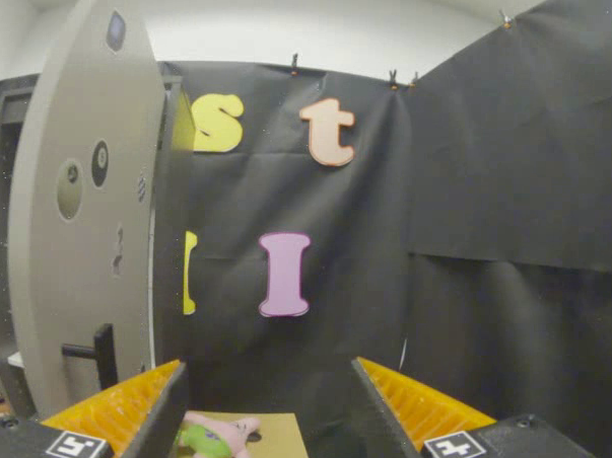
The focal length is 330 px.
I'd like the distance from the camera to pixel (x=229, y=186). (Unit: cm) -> 105.0 centimetres.
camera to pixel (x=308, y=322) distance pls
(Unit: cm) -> 104.5 centimetres.
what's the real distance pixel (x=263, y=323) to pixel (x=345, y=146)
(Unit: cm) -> 73.6 centimetres.
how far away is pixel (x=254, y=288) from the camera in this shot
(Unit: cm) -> 103.7 centimetres.
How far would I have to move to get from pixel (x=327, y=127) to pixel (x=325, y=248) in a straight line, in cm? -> 47.4 centimetres.
